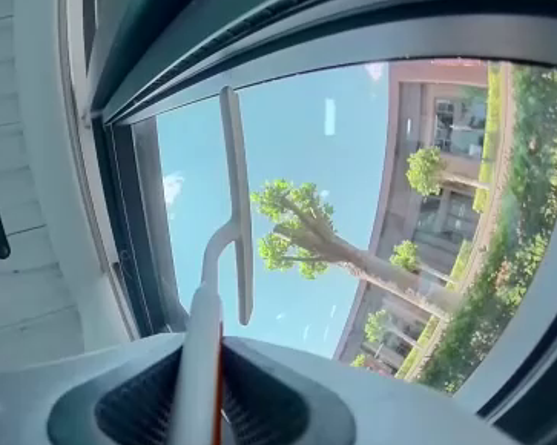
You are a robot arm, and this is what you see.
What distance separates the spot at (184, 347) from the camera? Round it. 9 cm.
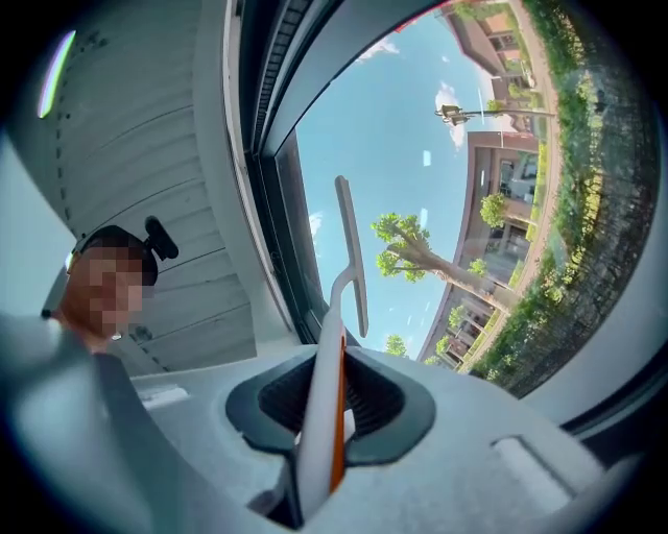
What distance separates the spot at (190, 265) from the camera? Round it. 119 cm.
